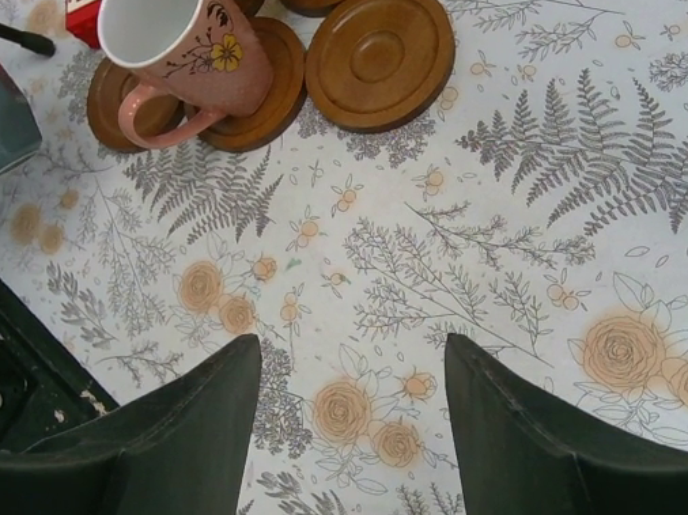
1. To push the cup off the nearer of the photo's left and right edges, which side of it do I poke, left or right?
right
2. To put the cup dead centre, is aiming the camera a bit more to the left the correct fix?
yes
